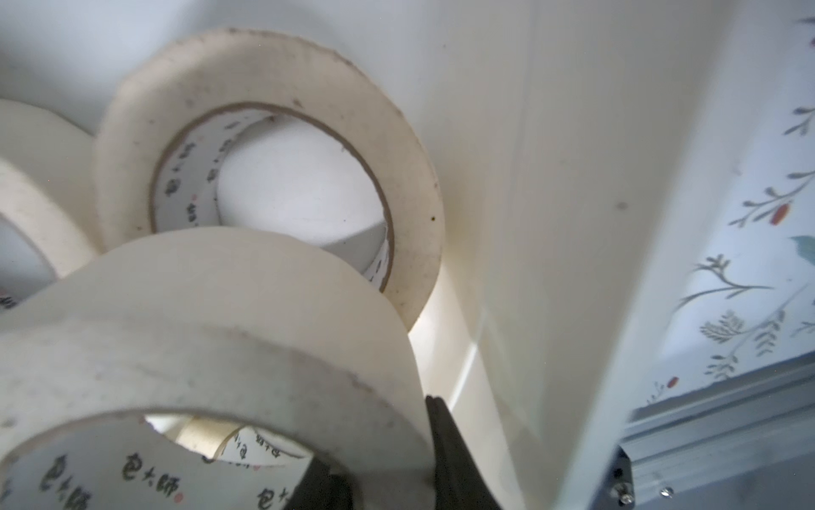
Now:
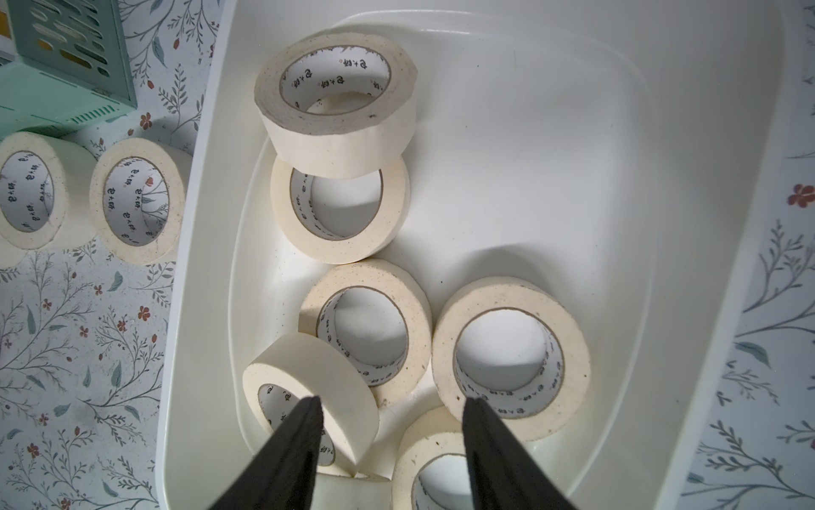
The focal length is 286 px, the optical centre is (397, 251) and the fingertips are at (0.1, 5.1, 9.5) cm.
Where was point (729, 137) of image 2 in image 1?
out of view
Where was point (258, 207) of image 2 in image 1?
out of view
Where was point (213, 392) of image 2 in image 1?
out of view
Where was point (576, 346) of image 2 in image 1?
[402, 159]
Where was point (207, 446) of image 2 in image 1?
out of view
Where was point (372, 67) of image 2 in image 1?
out of view
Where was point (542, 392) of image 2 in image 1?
[380, 271]
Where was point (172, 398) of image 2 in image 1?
out of view
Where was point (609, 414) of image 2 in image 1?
[484, 276]
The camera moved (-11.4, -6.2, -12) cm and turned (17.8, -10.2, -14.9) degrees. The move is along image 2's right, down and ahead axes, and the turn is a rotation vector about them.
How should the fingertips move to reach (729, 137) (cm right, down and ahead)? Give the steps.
Same point in image 1: out of view, so can't triangulate
Estimated depth ≈ 15.9 cm
Right of the camera ≈ 18.6 cm
Down from the camera ≈ -5.9 cm
Offset = (right, down, depth) − fingertips = (18.6, -5.9, 15.9) − (0.1, 5.1, 9.5) = (18.5, -11.0, 6.4) cm
Between the fingers? no
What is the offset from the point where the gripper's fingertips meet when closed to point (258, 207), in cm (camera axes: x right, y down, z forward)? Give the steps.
Same point in image 1: out of view, so can't triangulate
Estimated depth ≈ 26.9 cm
Right of the camera ≈ -13.0 cm
Down from the camera ≈ -3.8 cm
Offset = (right, down, depth) − fingertips = (-13.0, -3.8, 26.9) − (0.1, 5.1, 9.5) = (-13.1, -8.9, 17.4) cm
Between the fingers? no
